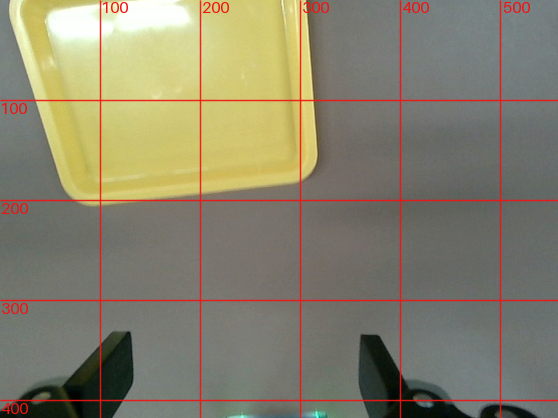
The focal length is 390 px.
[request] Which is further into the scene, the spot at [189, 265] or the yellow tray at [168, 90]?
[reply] The spot at [189, 265].
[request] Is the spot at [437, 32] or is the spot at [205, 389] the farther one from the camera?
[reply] The spot at [205, 389].
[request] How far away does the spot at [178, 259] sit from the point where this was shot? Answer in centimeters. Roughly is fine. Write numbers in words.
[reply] Fifty-seven centimetres.
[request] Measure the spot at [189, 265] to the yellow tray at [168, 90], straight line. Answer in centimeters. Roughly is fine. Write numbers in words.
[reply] Twenty-five centimetres.
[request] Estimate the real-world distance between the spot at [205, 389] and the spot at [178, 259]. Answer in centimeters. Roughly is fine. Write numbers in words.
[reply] Twenty-five centimetres.
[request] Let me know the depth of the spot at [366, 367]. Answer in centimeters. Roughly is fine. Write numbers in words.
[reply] Fourteen centimetres.
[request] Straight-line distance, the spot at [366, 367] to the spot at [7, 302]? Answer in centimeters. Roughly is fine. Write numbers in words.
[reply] Sixty-four centimetres.
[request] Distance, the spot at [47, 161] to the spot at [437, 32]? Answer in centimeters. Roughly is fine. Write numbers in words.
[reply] Fifty-three centimetres.
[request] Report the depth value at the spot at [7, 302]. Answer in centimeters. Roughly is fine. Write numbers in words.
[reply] Fifty-nine centimetres.
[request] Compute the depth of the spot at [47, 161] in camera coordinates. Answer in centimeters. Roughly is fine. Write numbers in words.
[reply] Fifty-two centimetres.
